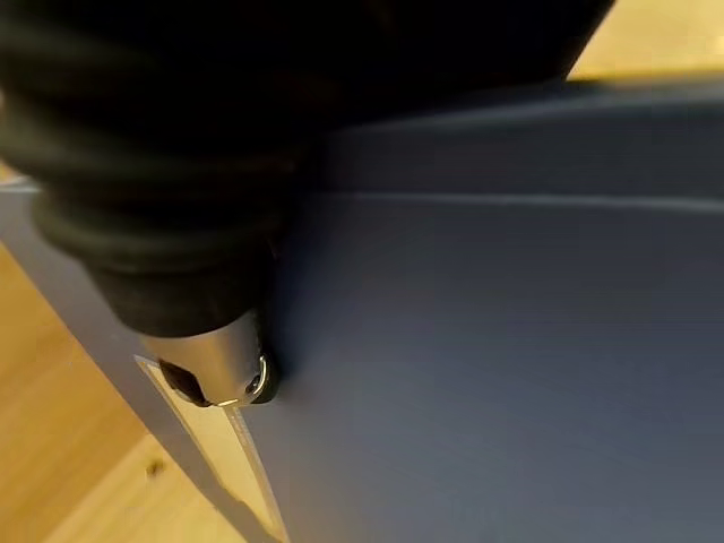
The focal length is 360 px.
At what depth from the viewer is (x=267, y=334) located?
94 millimetres

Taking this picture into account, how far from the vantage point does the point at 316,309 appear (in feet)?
0.264

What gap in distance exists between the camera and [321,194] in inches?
2.53

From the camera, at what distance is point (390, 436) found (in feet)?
0.295

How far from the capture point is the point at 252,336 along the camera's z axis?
8.8cm

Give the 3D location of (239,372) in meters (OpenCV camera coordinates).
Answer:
(-0.026, 0.021, 0.092)

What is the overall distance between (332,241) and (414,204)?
0.062ft

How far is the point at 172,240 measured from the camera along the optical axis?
0.200 ft

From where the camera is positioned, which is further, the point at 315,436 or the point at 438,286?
the point at 315,436

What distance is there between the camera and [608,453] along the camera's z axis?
0.199 feet

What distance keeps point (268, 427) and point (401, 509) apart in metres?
0.049

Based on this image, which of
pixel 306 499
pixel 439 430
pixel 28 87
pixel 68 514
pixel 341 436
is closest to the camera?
pixel 28 87

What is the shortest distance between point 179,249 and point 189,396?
0.050 metres

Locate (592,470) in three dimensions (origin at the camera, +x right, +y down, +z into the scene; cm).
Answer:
(4.5, 3.3, 6.5)

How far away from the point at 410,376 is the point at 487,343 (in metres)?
0.020

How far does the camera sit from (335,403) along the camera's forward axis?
0.095 m

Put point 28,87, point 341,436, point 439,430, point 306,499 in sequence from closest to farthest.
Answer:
1. point 28,87
2. point 439,430
3. point 341,436
4. point 306,499

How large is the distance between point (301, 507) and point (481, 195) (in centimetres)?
14.6

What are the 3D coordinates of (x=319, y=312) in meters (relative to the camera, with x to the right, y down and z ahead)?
(-0.005, 0.005, 0.081)

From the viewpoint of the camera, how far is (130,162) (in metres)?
0.051

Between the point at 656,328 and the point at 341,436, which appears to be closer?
the point at 656,328

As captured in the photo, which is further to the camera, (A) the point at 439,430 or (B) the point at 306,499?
(B) the point at 306,499

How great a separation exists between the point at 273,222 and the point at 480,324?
4.1cm
